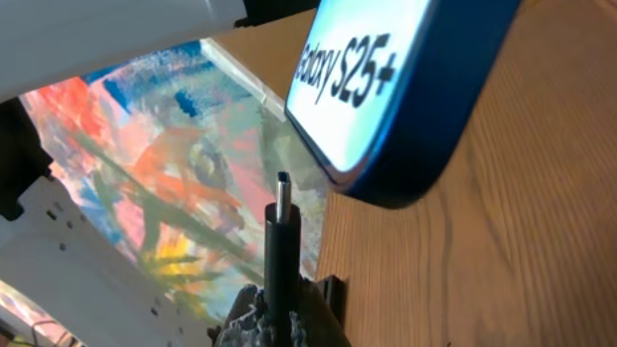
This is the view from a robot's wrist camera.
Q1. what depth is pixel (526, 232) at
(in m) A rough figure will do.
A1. 0.41 m

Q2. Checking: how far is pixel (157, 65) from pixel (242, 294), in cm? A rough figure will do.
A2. 84 cm

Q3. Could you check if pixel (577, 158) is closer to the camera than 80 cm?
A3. yes

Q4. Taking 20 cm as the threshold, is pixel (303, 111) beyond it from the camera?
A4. no

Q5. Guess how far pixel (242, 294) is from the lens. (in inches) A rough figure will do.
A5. 3 in

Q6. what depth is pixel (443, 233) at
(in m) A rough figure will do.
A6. 0.49 m

